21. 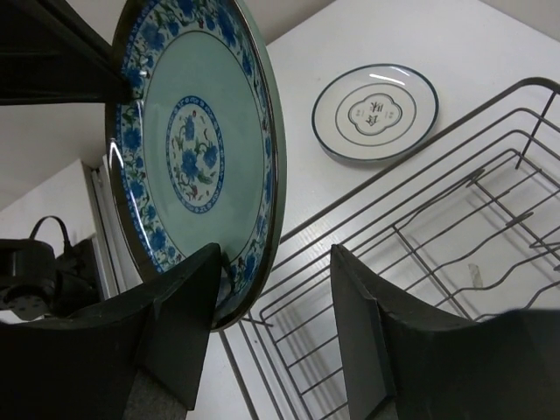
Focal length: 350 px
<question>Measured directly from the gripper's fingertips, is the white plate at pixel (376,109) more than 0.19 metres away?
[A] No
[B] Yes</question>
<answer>[B] Yes</answer>
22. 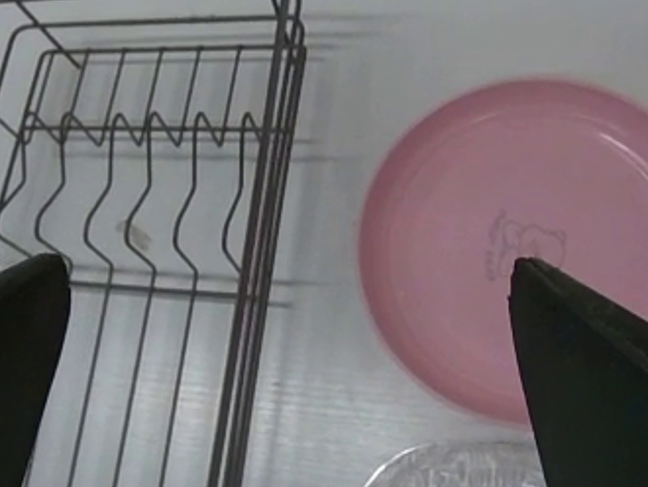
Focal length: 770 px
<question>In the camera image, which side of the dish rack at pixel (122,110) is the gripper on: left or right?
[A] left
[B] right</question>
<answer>[B] right</answer>
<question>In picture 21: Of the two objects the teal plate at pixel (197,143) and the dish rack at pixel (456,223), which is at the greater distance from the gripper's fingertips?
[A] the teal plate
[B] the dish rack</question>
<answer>[B] the dish rack</answer>
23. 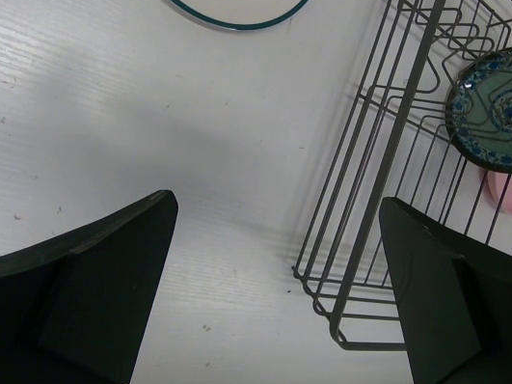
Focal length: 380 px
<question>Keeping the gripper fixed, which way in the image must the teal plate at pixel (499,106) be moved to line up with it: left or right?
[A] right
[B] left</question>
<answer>[B] left</answer>
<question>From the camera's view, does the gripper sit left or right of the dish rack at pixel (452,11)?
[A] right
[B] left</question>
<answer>[B] left</answer>
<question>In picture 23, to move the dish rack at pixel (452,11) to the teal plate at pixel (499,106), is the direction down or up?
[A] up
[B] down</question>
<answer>[B] down</answer>
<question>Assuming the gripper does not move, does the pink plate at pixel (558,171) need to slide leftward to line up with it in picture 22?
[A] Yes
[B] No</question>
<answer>[A] Yes</answer>
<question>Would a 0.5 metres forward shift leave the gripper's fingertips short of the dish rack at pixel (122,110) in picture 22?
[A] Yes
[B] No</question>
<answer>[B] No</answer>
